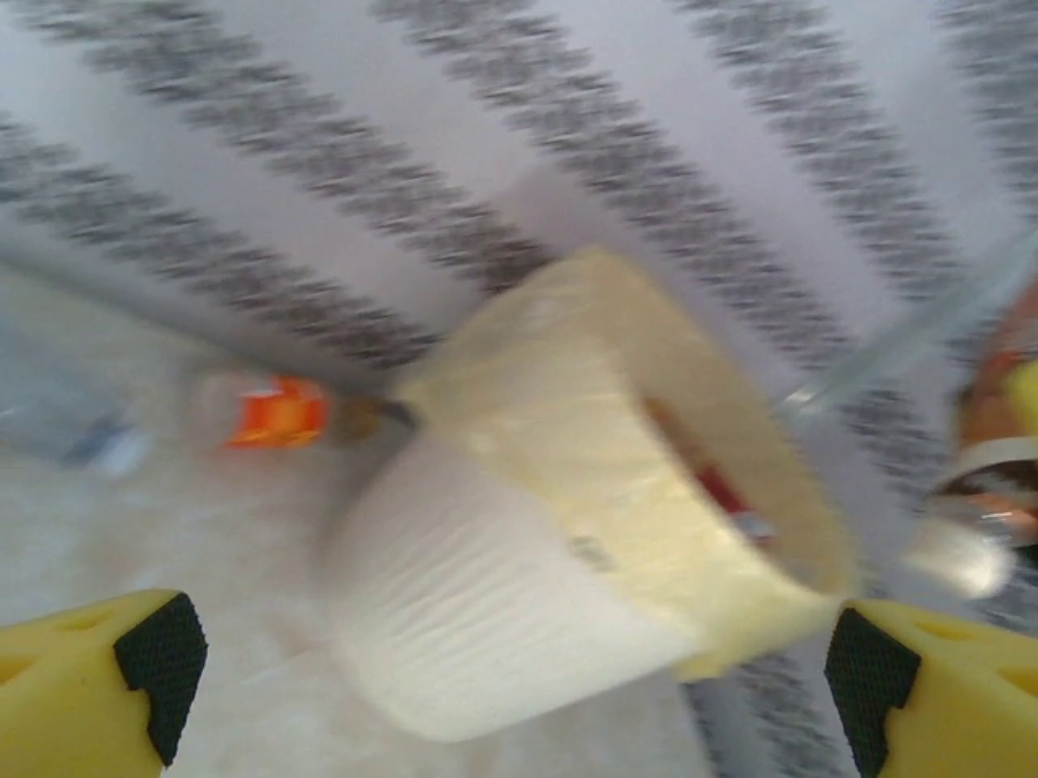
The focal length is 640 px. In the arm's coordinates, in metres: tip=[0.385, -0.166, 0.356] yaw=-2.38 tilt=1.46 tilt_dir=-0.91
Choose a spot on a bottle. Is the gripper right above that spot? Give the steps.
Bottle: pixel (59, 417)
Where the gripper would land: below the picture
Offset right in the picture: about -0.101 m
Offset up in the picture: about 0.274 m
Picture right, in the arm's axes = (cos(yaw), sin(yaw)) = (cos(-2.38), sin(-2.38)) = (-0.724, -0.690)
Picture up, in the arm's axes = (-sin(yaw), cos(yaw)) = (0.690, -0.724)
Move = offset right * picture right + offset up * picture up = -0.101 * (-0.724, -0.690) + 0.274 * (0.690, -0.724) = (0.262, -0.129) m
Target = tip + move = (0.385, -0.166) + (0.262, -0.129) = (0.647, -0.295) m
Distance to move = sqrt(0.262^2 + (-0.129)^2) = 0.292 m
Lined up (within 0.02 m)? 0.292 >= 0.02, so no
